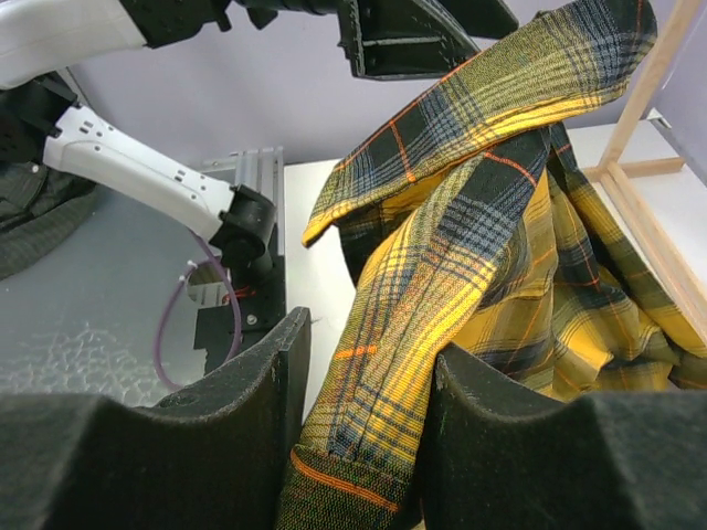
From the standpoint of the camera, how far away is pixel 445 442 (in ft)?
0.262

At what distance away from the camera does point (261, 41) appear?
2.203ft

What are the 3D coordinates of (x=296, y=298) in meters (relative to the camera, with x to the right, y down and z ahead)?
(-0.095, 0.041, 0.639)

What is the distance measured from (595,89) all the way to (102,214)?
820mm

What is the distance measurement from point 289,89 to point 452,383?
0.750 metres

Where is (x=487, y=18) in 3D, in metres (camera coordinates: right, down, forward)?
(0.089, -0.178, 0.302)

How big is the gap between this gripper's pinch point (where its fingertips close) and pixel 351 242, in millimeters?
39

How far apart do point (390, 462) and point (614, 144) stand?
0.748m

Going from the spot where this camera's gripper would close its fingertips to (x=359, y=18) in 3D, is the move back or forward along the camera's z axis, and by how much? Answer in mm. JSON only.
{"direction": "forward", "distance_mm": 112}

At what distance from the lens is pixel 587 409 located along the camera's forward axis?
36 millimetres

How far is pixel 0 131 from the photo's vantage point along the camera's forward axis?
1.361 ft

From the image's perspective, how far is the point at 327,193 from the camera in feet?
0.578

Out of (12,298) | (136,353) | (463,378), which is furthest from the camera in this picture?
(12,298)

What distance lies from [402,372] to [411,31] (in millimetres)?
235

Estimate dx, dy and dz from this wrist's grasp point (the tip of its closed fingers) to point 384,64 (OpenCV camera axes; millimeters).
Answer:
(17, -151, 134)

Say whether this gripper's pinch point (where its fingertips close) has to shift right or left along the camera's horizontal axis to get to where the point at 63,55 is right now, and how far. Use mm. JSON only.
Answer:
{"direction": "left", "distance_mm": 255}

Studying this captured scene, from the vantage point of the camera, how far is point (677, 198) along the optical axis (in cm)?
70.6

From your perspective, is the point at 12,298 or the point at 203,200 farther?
the point at 12,298

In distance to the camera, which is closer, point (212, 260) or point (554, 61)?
point (554, 61)

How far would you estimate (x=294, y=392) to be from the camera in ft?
0.352

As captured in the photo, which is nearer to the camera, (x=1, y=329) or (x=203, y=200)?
(x=203, y=200)

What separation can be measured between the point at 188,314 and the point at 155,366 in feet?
0.278

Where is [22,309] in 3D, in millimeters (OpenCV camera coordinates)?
(-514, 59, 650)

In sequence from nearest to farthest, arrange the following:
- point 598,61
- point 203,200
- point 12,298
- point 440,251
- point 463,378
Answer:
point 463,378 < point 440,251 < point 598,61 < point 203,200 < point 12,298

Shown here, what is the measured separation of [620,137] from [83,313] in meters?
0.864

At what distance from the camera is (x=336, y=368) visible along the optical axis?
4.42 inches

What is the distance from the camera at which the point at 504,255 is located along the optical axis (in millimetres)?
127
